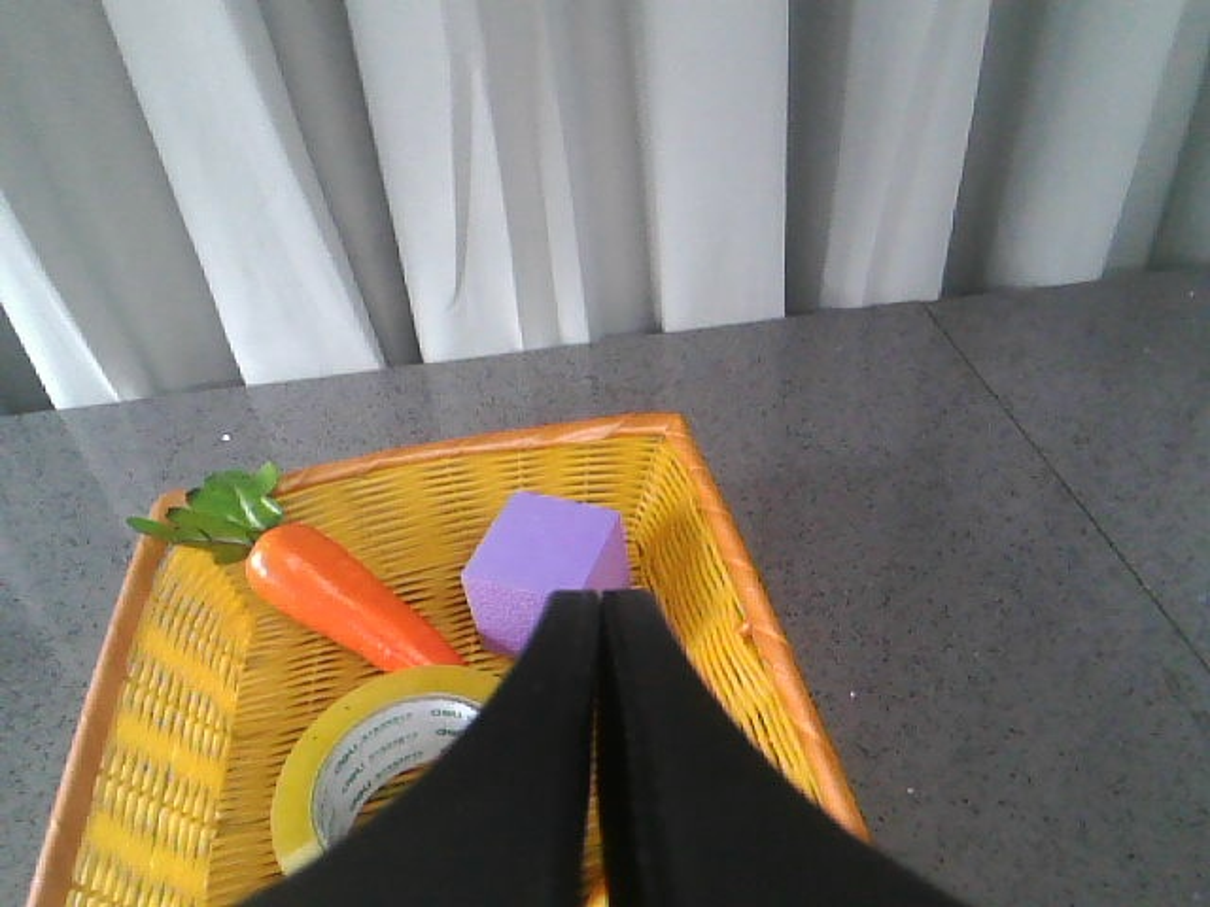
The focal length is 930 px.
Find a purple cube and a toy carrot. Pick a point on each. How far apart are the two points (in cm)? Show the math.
Purple cube: pixel (549, 543), depth: about 44.5 cm
Toy carrot: pixel (295, 567), depth: about 44.9 cm
Difference in the image plane: about 12.2 cm
Depth difference = 44.9 - 44.5 = 0.4 cm
Total distance = sqrt(difference in the image plane^2 + depth difference^2) = sqrt(12.2^2 + 0.4^2) = 12.2 cm
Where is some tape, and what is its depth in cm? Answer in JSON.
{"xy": [397, 722], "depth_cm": 40.1}
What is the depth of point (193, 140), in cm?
56.4
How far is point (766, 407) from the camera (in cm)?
62.5
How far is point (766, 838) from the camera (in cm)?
6.5
